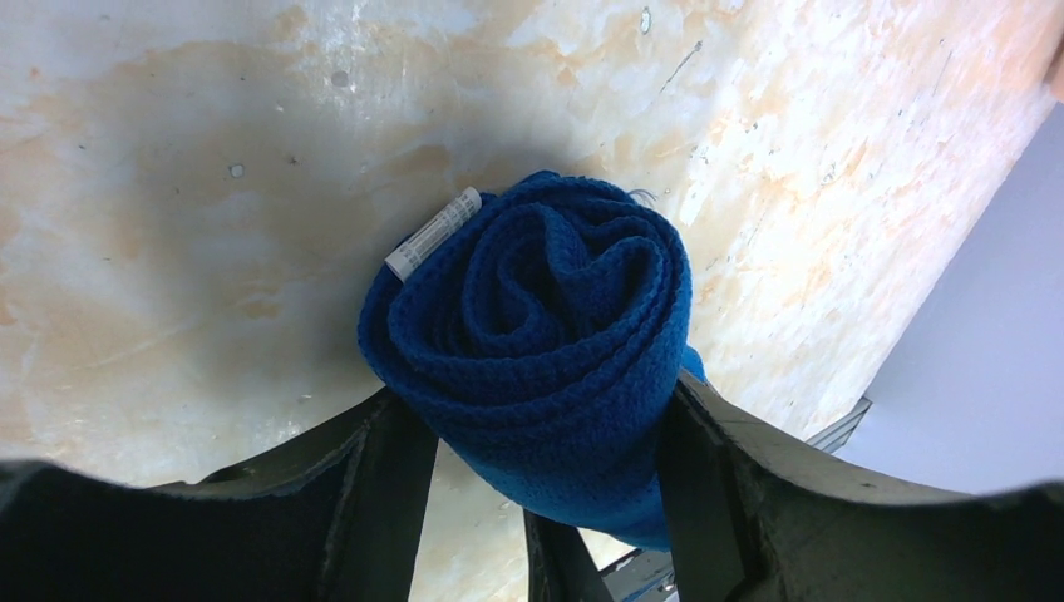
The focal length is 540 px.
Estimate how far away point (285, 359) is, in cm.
12.0
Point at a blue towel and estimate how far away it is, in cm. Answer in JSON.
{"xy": [522, 341], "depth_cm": 11.0}
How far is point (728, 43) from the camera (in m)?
0.16
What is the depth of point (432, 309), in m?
0.12
